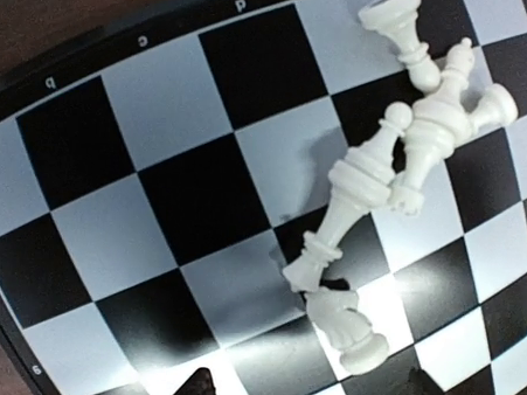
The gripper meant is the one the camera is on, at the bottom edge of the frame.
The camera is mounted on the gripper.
Operator: The white pawn near <392, 16>: offset from the fingertips, in the hand frame, in cm?
Robot: The move is 2.3 centimeters to the right, 8.8 centimeters up and 5.3 centimeters forward.
Operator: What planar nudge makes the fingers point straight at the board near <131, 186>, in cm?
Robot: That's 5.4 centimeters to the left and 4.1 centimeters up.
Operator: In the approach direction, what's the distance between the fingertips and the board near <131, 186>, in cm?
Robot: The board near <131, 186>: 3.6 centimeters.
